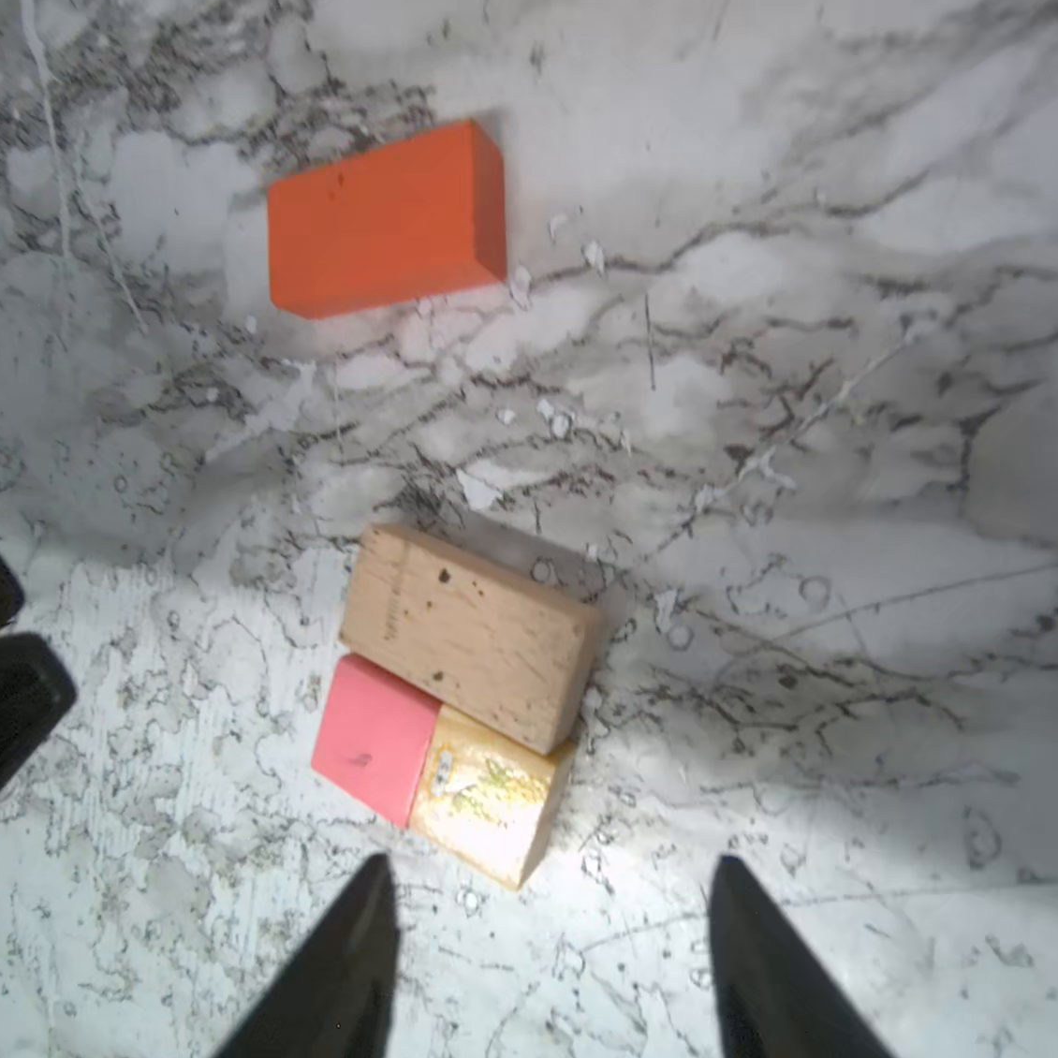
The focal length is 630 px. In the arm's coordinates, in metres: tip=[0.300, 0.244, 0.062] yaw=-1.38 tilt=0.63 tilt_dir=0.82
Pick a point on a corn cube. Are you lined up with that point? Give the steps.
Corn cube: pixel (490, 808)
Going straight down, the gripper lands at: (636, 782)
Error right in the image ≈ -0.029 m
Error up in the image ≈ -0.005 m
Image right, in the arm's axes = (cos(yaw), sin(yaw)) = (cos(-1.38), sin(-1.38)) = (0.190, -0.982)
Image up, in the arm's axes = (-sin(yaw), cos(yaw)) = (0.982, 0.190)
Move = error right × image right + error up × image up = -0.029 × (0.190, -0.982) + (-0.005) × (0.982, 0.190) = (-0.010, 0.028) m
Target = tip + move = (0.300, 0.244) + (-0.010, 0.028) = (0.290, 0.272) m
Distance to move = √((-0.010)² + 0.028²) = 0.030 m
Lined up (within 0.02 m)? 0.030 ≥ 0.02, so no
